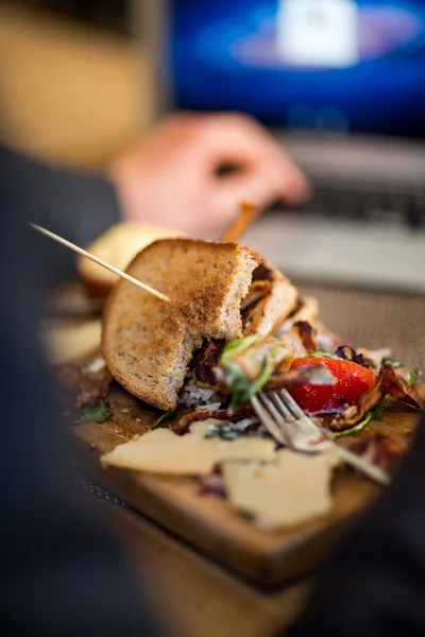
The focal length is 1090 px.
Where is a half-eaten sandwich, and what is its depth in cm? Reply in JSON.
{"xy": [191, 313], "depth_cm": 55.1}
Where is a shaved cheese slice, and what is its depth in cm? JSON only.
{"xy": [186, 450], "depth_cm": 49.6}
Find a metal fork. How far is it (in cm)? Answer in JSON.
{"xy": [304, 431], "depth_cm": 49.7}
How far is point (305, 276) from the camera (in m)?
0.798
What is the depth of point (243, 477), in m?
0.467
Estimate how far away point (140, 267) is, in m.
0.609
